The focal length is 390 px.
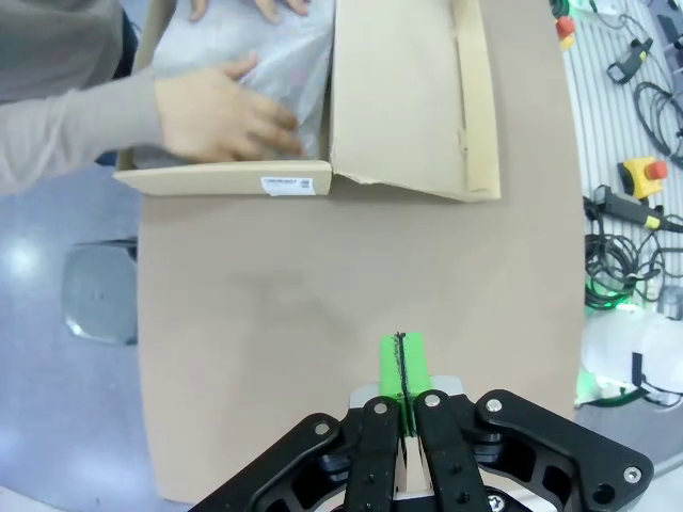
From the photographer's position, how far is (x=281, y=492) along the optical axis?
0.274 feet

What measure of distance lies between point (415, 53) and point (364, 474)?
0.451 meters

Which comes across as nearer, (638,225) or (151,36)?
(151,36)

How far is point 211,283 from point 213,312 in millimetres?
34

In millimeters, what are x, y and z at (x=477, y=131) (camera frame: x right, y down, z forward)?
(170, -165, 454)

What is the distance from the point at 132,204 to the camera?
130.5 centimetres

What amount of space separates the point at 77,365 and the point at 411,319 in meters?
1.475

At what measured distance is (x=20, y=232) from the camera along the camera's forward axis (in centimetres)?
126.6

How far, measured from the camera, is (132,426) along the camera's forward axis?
1302 mm

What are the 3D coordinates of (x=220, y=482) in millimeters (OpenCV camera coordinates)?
(-161, 288, 433)

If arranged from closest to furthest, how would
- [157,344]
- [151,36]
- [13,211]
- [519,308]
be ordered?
[151,36]
[157,344]
[519,308]
[13,211]

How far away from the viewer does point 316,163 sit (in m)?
0.335

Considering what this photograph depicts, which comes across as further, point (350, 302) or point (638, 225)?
point (638, 225)

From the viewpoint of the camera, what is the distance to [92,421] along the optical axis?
1287 millimetres

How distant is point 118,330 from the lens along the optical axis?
0.892 metres

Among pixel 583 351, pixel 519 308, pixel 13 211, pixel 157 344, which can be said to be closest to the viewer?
pixel 157 344

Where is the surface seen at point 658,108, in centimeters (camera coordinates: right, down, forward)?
(76.4, -37.3, 65.9)

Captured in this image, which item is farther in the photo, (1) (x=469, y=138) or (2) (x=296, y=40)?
(1) (x=469, y=138)

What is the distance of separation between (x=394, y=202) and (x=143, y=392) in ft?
1.298

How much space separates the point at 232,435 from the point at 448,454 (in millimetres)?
426

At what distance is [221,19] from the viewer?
1.145 ft

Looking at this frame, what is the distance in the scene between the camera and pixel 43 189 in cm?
127.8

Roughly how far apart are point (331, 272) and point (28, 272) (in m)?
1.564
